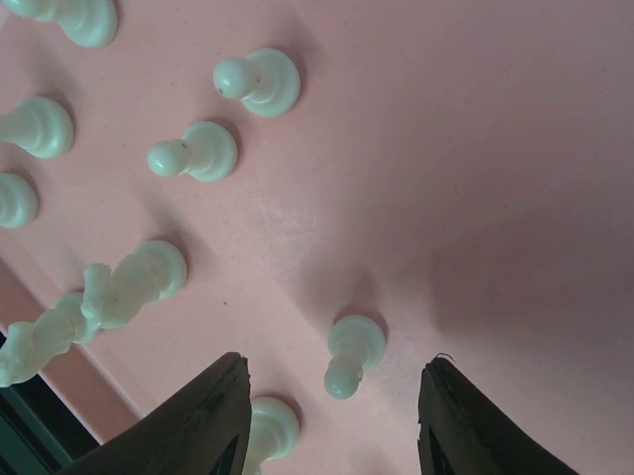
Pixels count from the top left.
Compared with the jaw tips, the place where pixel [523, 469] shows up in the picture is lower.
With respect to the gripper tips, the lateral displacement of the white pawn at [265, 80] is 0.017m left.
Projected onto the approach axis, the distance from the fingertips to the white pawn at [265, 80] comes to 0.025m.
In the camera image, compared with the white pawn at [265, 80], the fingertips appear lower.
